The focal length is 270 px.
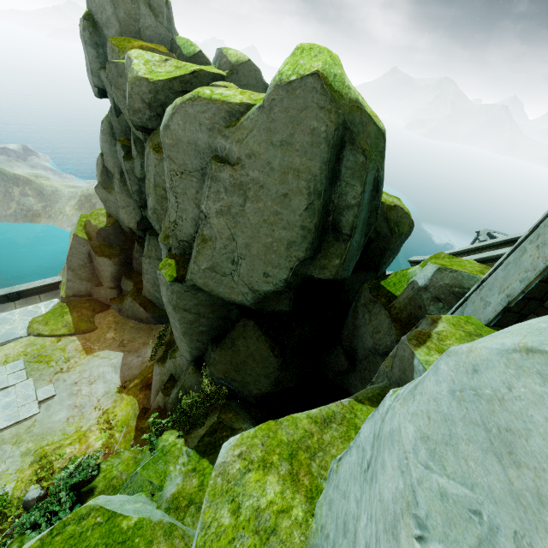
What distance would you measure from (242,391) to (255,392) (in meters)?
0.61

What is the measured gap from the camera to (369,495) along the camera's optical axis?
6.81 ft

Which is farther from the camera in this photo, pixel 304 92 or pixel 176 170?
pixel 176 170

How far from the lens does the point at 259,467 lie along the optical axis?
2842 mm

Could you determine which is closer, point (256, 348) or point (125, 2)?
point (256, 348)

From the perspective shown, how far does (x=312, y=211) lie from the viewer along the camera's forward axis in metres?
5.55

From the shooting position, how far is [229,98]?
18.3 ft

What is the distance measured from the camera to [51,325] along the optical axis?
61.8 ft

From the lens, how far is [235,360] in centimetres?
800

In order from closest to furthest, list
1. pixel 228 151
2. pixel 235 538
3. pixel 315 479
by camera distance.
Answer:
pixel 235 538
pixel 315 479
pixel 228 151

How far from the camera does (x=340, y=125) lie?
195 inches

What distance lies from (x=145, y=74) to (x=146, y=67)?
695 mm

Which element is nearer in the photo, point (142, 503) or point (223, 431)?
point (142, 503)

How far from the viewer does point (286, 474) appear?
284 centimetres

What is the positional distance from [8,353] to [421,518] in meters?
23.6

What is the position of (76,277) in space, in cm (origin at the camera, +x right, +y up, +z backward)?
(-1469, -29, -2039)

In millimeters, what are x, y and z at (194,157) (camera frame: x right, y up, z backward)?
(-1784, 2613, -6172)

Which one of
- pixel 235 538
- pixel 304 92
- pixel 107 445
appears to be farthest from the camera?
pixel 107 445

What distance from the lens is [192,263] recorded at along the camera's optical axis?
6.94m

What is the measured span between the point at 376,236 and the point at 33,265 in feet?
171

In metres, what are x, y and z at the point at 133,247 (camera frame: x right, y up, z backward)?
(-11.12, 2.13, -21.62)

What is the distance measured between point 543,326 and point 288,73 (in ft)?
17.0

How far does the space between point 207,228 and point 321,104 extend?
3524 mm
